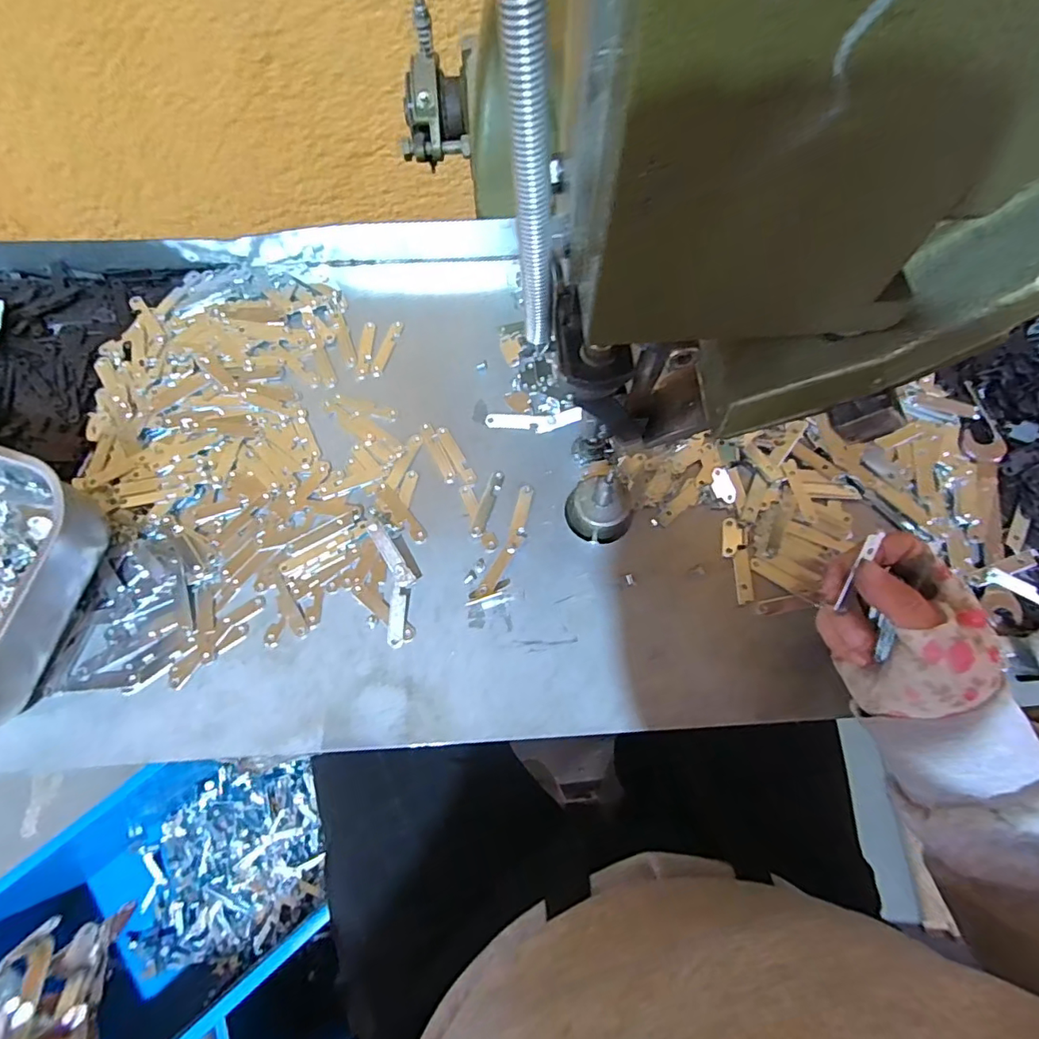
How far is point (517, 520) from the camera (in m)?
0.38
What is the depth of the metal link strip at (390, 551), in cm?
36.4
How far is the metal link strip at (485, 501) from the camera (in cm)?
39.1
